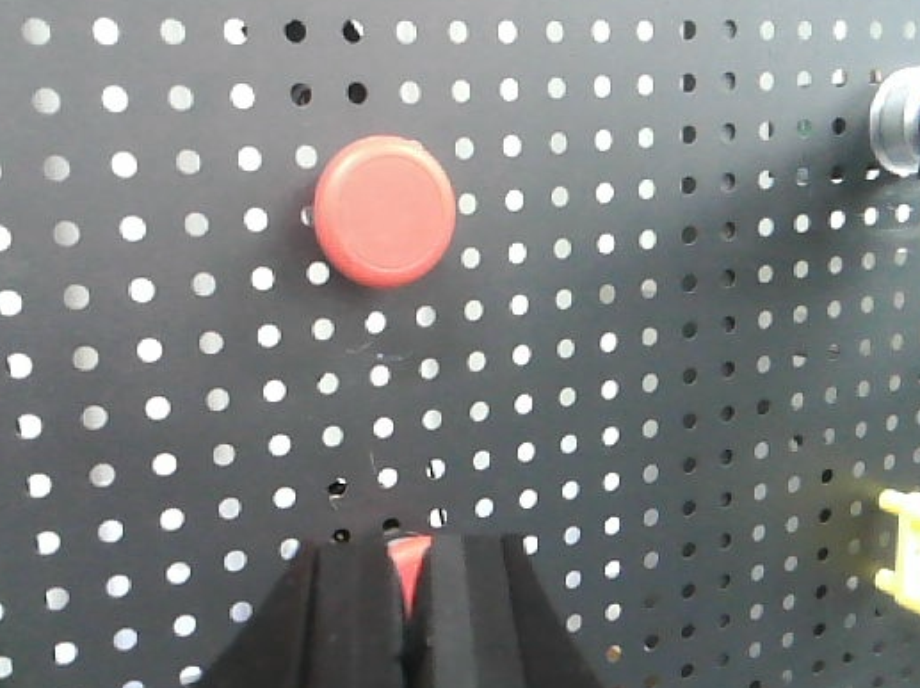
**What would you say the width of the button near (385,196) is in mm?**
38 millimeters

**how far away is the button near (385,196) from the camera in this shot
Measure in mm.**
230 millimeters

